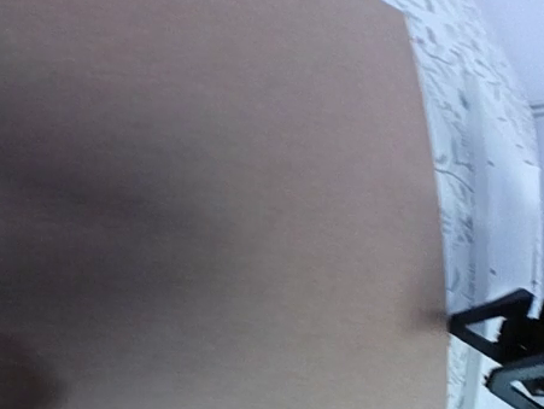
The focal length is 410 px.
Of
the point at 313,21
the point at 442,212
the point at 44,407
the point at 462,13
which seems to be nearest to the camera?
the point at 44,407

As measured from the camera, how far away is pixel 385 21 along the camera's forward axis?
261mm

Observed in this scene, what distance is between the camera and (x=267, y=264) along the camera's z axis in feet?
0.526

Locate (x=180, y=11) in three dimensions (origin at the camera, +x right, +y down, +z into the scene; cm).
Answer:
(-3.3, -7.3, 14.1)

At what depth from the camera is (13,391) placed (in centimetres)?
8.8

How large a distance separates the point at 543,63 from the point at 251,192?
76.4cm

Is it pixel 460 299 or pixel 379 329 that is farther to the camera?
pixel 460 299

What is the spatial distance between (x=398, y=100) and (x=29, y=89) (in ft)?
0.730

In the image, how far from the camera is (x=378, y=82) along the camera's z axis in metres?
0.241

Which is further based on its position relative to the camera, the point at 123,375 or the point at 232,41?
the point at 232,41

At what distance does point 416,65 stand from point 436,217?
11.5 centimetres

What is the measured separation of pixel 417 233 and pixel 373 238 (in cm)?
5.7

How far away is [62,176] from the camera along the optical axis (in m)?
0.106

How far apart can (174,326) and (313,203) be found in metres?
0.085

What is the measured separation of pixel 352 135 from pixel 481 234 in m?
0.224

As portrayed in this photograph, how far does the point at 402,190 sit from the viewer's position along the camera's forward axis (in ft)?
0.809

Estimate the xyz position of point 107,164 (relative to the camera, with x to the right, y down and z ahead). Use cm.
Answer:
(-4.9, -1.3, 11.7)

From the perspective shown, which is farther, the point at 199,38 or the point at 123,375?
the point at 199,38

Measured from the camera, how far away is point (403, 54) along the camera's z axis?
0.275 m

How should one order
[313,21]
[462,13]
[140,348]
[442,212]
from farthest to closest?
[462,13] > [442,212] > [313,21] > [140,348]

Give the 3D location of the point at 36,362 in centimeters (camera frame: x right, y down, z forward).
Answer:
(-6.5, 4.3, 9.5)

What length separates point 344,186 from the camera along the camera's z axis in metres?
0.203

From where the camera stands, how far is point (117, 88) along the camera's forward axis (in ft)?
0.397
